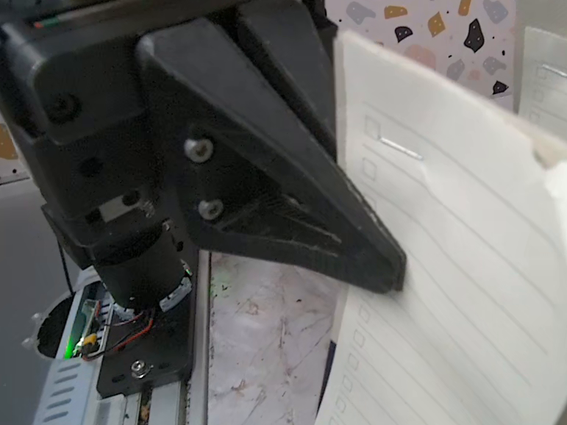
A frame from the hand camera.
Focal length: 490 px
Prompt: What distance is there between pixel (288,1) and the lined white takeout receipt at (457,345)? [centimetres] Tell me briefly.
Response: As the crow flies, pixel (288,1) to the lined white takeout receipt at (457,345) is 10.7cm.

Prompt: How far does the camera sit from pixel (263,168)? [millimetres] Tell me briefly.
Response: The distance from the camera to pixel (263,168) is 133mm.

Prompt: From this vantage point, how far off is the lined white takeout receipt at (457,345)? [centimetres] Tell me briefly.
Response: The distance from the camera to the lined white takeout receipt at (457,345) is 11.0cm.

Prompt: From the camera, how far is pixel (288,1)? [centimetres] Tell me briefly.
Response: The depth of pixel (288,1) is 15.6cm.

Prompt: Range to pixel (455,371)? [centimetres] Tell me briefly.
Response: In this image, the depth of pixel (455,371) is roughly 11.2cm.

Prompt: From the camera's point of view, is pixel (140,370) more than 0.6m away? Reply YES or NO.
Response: NO.

